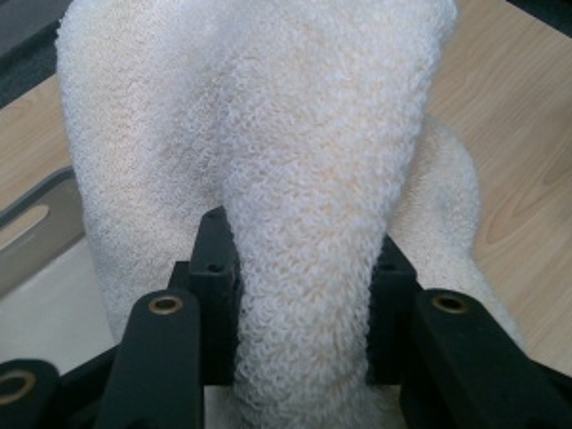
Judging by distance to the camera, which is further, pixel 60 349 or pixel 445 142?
pixel 60 349

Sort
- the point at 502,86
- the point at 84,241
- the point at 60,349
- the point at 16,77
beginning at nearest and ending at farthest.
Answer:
the point at 60,349 → the point at 84,241 → the point at 502,86 → the point at 16,77

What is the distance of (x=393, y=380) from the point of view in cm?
8.1

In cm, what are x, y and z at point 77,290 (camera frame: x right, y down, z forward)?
(-19.3, 7.1, 36.4)

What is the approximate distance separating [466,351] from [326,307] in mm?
22

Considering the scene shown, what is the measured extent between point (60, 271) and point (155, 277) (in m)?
0.317

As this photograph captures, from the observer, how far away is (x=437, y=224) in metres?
0.104

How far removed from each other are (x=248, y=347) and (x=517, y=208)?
405 millimetres

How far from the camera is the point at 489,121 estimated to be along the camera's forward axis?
452 millimetres

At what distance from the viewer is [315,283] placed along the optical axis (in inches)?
2.91

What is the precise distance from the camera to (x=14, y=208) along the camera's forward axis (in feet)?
0.992

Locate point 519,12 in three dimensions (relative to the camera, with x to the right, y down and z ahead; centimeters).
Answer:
(27.0, -23.6, 51.2)

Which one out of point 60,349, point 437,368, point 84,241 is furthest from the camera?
point 84,241

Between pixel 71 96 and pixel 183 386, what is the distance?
9.8cm

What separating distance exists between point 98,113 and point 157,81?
0.76 inches

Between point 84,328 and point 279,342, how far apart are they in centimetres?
33.9

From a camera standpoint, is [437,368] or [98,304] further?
[98,304]

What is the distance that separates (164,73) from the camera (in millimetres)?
113

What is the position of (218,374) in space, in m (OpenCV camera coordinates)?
(-0.013, 0.031, 0.079)

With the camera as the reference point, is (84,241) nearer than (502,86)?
Yes

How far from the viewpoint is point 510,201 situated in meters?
0.417

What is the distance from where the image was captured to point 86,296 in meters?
0.362

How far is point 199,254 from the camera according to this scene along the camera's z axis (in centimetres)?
8.3
